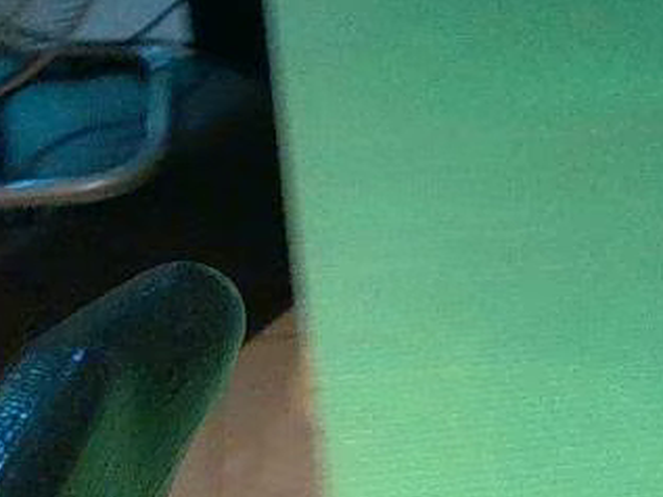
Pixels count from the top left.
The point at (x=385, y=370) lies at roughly twenty-seven centimetres from the camera.
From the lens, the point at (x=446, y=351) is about twenty-seven centimetres away.
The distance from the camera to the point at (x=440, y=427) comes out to twenty-five centimetres.
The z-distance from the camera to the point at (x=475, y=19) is forty-two centimetres.
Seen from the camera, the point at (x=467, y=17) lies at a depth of forty-two centimetres.
